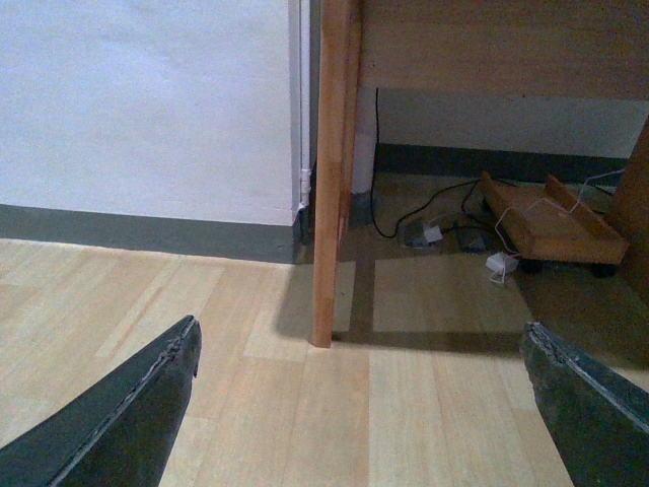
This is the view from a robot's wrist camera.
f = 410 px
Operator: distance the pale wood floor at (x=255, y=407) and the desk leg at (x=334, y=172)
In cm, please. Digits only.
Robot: 41.3
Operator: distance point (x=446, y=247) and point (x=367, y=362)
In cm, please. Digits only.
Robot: 51.4
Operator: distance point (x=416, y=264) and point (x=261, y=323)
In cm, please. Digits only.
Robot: 45.2
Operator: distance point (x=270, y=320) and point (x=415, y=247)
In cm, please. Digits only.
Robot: 49.3
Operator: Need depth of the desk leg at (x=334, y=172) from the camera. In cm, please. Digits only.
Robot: 63.7
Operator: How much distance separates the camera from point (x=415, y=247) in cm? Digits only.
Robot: 115.1
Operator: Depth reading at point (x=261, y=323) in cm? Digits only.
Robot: 86.3
